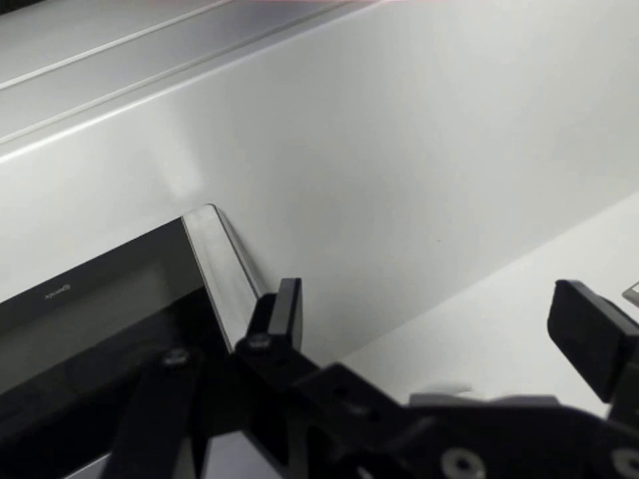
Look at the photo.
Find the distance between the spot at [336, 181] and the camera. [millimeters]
639 mm
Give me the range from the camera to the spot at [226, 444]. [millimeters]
390 mm
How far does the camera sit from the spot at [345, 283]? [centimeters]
76.4 cm
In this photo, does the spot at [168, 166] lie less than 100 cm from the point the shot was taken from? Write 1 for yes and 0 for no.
1
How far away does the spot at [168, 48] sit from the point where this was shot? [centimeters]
56.4 cm
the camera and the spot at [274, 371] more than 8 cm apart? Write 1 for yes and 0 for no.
1
